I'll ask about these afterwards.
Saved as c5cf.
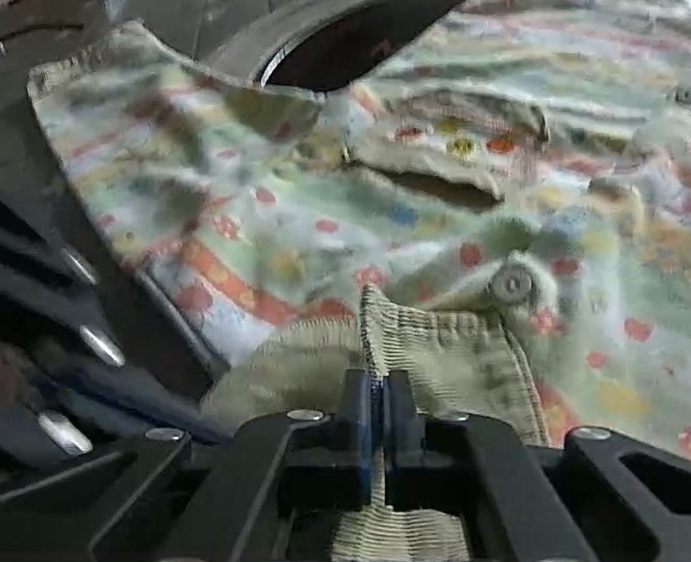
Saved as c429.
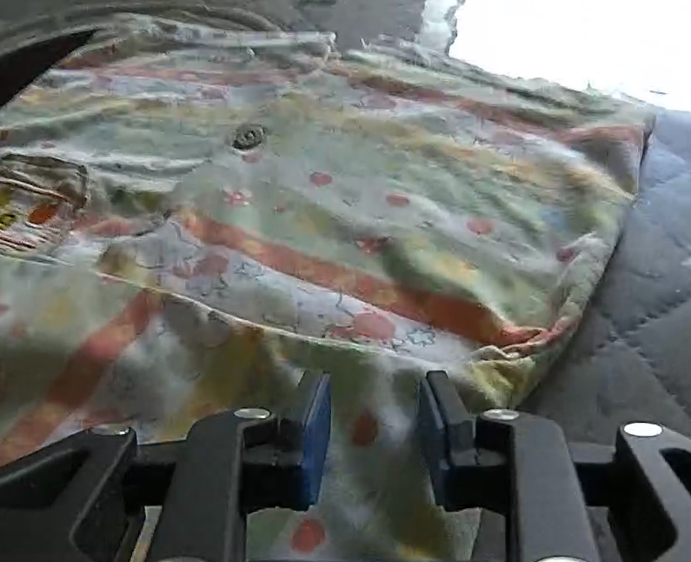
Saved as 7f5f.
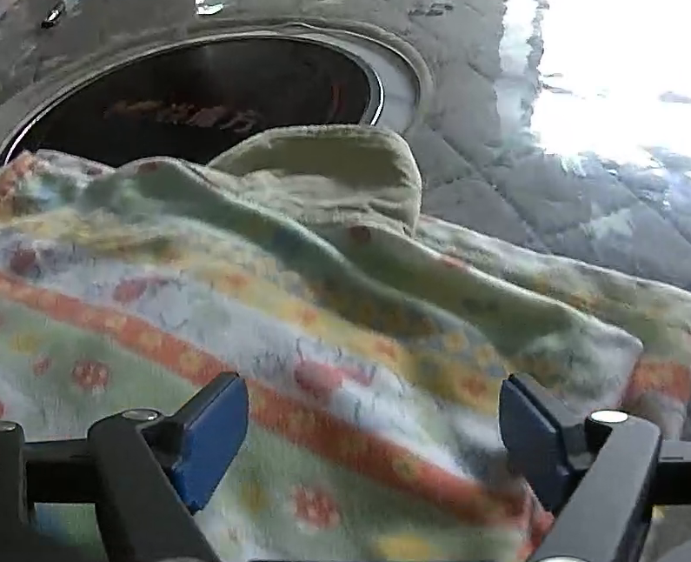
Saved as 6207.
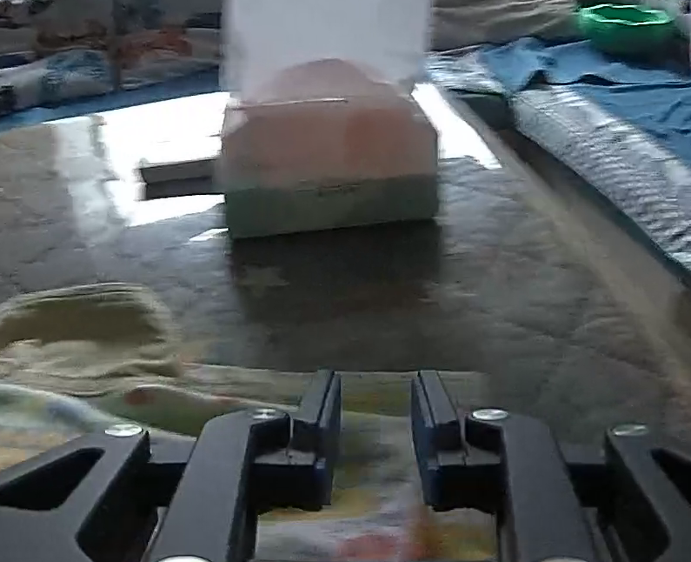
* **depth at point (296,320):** 0.28 m
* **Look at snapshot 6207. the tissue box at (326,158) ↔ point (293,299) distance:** 0.07 m
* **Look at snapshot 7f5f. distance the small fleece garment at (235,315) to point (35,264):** 0.10 m
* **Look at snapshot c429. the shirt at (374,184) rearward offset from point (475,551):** 0.10 m
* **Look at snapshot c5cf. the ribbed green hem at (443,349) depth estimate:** 0.19 m
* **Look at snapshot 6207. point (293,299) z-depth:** 0.30 m
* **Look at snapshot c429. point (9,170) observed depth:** 0.28 m
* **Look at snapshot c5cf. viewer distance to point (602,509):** 0.07 m
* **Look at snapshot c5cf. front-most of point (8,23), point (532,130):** point (532,130)
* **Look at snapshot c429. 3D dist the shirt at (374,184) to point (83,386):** 0.14 m
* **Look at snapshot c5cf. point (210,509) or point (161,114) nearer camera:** point (210,509)
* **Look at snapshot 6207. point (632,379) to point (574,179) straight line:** 1.03 m
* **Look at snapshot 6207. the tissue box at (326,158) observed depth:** 0.32 m
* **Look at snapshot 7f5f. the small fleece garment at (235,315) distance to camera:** 0.20 m
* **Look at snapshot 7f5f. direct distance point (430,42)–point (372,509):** 0.33 m
